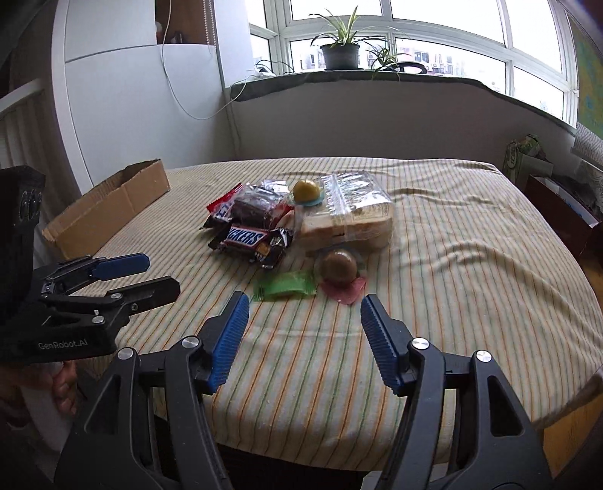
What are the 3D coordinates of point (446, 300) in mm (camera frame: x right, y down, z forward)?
(104, 45, 142)

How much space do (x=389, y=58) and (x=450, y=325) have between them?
72.8cm

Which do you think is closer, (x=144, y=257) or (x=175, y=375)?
(x=175, y=375)

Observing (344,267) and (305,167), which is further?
(305,167)

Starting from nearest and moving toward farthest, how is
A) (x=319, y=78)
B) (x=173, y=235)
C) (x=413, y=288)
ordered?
(x=413, y=288), (x=173, y=235), (x=319, y=78)

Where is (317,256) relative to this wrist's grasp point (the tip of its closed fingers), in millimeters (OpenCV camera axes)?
(11, -22, 59)

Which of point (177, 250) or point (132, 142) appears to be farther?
point (132, 142)

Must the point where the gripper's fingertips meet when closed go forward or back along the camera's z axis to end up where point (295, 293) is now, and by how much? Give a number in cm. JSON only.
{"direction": "forward", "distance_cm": 3.9}

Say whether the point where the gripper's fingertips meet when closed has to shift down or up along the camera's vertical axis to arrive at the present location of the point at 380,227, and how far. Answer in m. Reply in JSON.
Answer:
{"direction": "up", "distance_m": 0.045}

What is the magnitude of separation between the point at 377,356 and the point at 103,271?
0.466 ft

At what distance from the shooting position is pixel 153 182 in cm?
33.9

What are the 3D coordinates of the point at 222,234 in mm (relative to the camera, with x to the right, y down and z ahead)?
(-78, -4, 218)

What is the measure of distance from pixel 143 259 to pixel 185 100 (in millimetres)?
697

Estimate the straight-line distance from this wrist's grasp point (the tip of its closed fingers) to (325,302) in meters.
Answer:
0.03

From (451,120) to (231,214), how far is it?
0.77m

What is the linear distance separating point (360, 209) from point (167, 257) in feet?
0.65

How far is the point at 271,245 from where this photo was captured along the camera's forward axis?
7.35 inches

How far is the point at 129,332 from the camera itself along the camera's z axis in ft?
0.46

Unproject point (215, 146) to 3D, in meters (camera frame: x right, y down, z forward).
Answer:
(-0.322, -0.341, 0.767)

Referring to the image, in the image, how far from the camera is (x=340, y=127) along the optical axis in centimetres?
71.9

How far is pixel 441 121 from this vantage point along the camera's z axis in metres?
0.60

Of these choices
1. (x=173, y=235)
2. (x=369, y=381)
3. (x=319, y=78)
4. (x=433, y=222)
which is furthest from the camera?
(x=319, y=78)

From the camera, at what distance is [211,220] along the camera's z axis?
24.4cm

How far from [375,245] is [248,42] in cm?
115.5

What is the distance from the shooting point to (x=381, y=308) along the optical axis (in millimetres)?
96

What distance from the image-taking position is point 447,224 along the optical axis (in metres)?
0.21

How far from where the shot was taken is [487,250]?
0.17 meters
